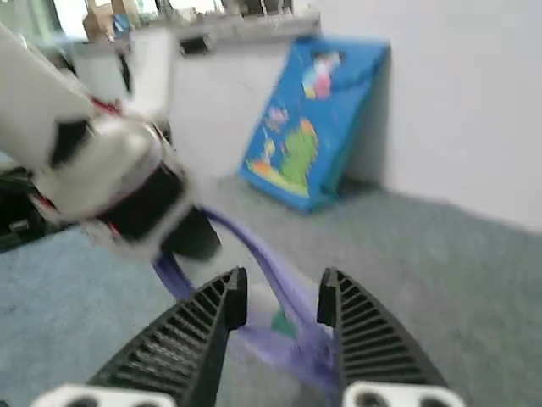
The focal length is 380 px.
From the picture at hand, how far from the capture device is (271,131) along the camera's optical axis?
0.640m

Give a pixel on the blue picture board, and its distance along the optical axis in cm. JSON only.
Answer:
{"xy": [318, 118], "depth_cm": 57.0}

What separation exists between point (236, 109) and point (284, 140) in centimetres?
33.0

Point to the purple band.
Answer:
(284, 280)

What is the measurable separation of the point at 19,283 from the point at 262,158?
0.378m

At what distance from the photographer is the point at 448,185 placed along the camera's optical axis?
0.527 m

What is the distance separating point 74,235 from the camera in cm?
56.3

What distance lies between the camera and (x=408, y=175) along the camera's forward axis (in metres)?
0.572

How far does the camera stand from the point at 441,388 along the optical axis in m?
0.074

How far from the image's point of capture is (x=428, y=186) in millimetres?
553

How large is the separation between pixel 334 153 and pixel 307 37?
222 millimetres

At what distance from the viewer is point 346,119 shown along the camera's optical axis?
53.4 cm

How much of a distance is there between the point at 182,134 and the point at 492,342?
3.408 ft

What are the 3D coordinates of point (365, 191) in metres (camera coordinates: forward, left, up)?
(0.597, -0.135, 0.020)

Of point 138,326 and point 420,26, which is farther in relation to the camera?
point 420,26

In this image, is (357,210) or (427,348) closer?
(427,348)

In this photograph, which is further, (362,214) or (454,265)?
(362,214)

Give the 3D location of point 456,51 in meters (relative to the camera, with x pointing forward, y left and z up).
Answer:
(0.464, -0.214, 0.185)

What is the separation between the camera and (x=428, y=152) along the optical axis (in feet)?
1.754
